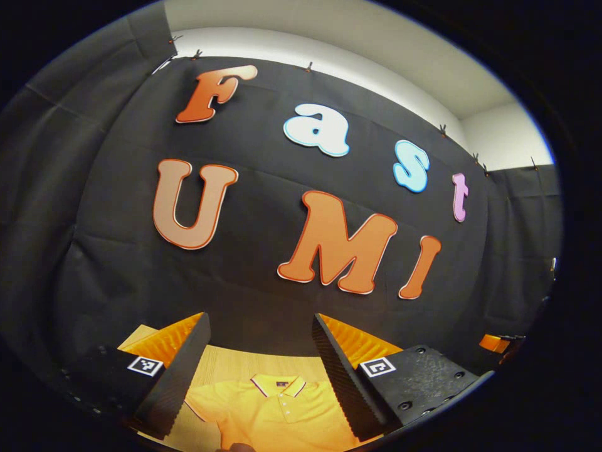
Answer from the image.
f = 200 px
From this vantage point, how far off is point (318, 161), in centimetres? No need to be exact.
Estimated at 67 centimetres.

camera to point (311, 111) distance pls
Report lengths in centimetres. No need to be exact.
Somewhere near 68 centimetres.

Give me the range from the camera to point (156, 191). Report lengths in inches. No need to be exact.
Estimated at 22 inches.

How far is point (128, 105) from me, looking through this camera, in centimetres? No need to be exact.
Somewhere near 41 centimetres.

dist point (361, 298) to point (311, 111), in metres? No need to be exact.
My estimate is 0.84 metres.

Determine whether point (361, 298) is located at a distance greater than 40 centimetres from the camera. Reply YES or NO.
YES

